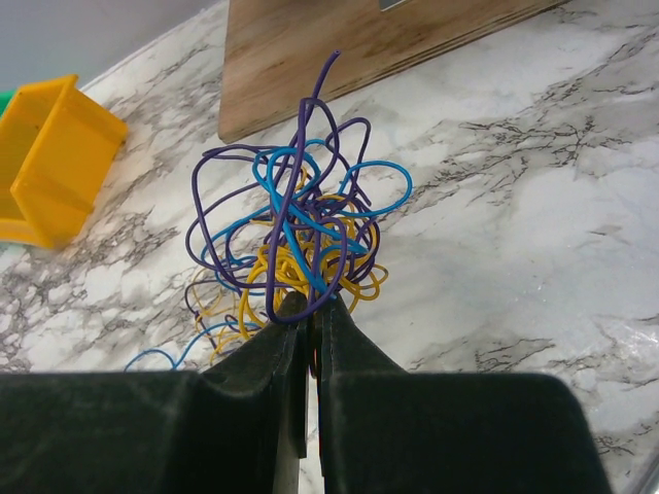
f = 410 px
(1) am i right that point (628, 271) is further from camera than point (117, 365)
True or false?
Solution: false
(2) Can you tell if point (569, 372) is closer to the camera than point (103, 354)? True or false?
Solution: true
(3) i need the depth for point (113, 143)
In centimetres, please. Roughly is fine.
Solution: 47cm
(4) depth of point (234, 115)
In centimetres, please. Roughly is fine.
Solution: 38cm
(5) What's the z-distance of point (513, 135) from the camera, in centimetres? Roughly is fine.
Solution: 26cm
(6) Point (628, 271) and point (103, 354): distance, in centimetres? Roughly is fine.
Solution: 39cm
